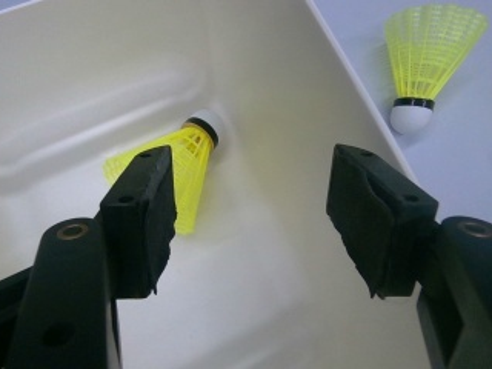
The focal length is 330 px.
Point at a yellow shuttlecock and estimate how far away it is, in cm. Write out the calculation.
Position in the image: (434, 33)
Endpoints: (386, 40), (447, 78)
Size in the image = √((447 - 386)² + (78 - 40)²) = 72 px
Physical size ≈ 5.0 cm
Distance = focal length · physical size / size in the image = 330 · 5.0 / 72 = 22.9 cm
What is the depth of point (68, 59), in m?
0.20
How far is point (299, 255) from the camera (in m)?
0.23
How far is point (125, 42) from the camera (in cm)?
20.8
